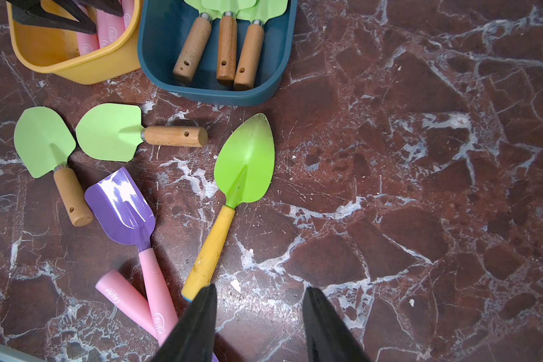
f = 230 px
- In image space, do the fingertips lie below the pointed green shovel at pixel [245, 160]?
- yes
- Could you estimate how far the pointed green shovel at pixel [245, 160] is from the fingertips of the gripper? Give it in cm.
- 19.8 cm
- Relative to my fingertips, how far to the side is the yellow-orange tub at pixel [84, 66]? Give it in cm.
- left: 20.8 cm
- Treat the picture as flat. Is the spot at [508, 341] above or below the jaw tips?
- below
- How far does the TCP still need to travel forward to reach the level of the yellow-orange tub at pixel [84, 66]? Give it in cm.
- 22.3 cm
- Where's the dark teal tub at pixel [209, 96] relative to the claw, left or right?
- left
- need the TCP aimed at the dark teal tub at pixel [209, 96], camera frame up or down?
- up
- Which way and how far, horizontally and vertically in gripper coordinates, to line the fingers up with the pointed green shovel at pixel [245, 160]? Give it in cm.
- left: 1.9 cm and down: 3.1 cm
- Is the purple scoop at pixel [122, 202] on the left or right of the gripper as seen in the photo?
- left
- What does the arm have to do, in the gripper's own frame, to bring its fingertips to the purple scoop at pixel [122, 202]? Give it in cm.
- left: 17.4 cm, down: 7.6 cm and forward: 17.4 cm
